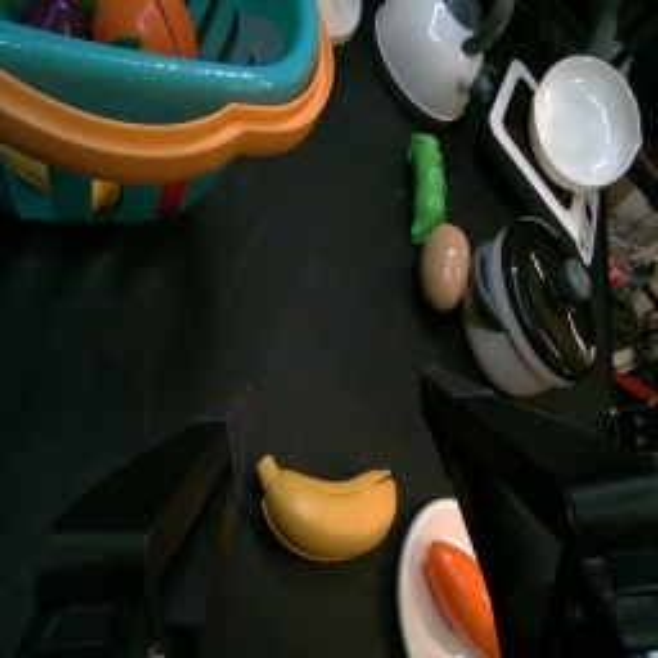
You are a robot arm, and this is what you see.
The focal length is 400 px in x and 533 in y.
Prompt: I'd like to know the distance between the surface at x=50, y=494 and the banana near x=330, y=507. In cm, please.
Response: Roughly 17.9 centimetres.

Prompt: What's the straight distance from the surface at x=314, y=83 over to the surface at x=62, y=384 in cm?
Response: Just about 21.6 centimetres.

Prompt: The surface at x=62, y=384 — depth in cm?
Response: Around 26.4 centimetres.

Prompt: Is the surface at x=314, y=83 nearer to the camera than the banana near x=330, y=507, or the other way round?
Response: Looks like the surface at x=314, y=83.

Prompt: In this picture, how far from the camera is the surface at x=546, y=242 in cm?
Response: 45.8 centimetres, roughly.

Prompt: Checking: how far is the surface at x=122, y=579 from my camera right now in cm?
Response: Looks like 6.8 centimetres.

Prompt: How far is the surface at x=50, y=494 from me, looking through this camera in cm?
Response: The depth is 24.6 centimetres.

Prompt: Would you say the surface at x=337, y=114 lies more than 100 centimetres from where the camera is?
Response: No

